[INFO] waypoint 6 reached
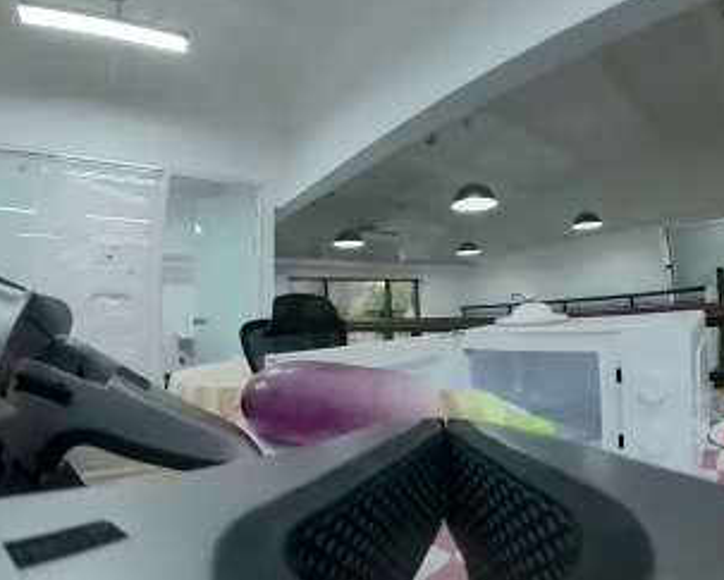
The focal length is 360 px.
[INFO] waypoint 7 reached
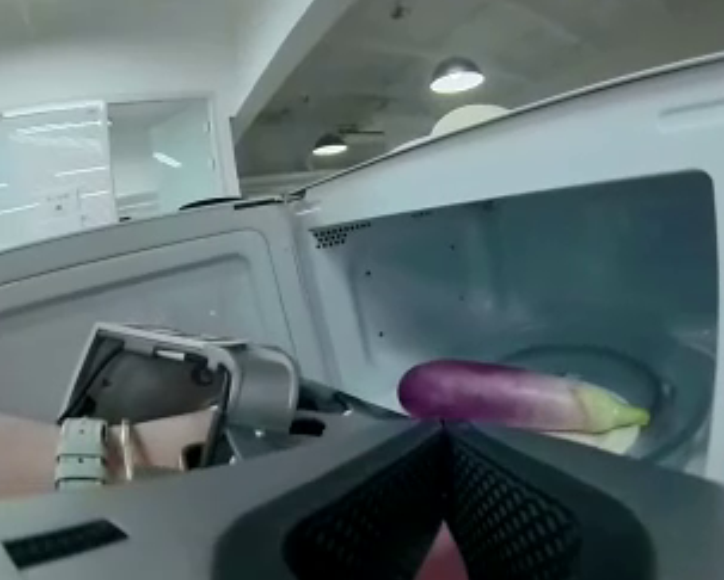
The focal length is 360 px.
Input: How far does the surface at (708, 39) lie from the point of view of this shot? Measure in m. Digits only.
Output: 2.37
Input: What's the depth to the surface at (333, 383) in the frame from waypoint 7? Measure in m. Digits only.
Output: 0.33
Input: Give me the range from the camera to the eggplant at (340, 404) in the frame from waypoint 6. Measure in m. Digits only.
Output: 0.17
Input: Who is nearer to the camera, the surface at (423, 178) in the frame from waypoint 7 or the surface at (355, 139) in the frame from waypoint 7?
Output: surface at (423, 178) in the frame from waypoint 7
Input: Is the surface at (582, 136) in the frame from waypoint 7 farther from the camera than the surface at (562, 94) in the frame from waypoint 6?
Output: no
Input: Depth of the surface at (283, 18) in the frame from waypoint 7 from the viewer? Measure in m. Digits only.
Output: 1.89
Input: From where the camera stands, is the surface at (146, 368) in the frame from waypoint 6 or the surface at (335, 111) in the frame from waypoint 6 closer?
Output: surface at (335, 111) in the frame from waypoint 6
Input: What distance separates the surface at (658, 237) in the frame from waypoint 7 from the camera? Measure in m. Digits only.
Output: 0.27
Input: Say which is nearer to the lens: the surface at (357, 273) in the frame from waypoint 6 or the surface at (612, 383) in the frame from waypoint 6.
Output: surface at (612, 383) in the frame from waypoint 6
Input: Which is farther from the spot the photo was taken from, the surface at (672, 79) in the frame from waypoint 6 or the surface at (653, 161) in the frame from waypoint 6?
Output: surface at (653, 161) in the frame from waypoint 6
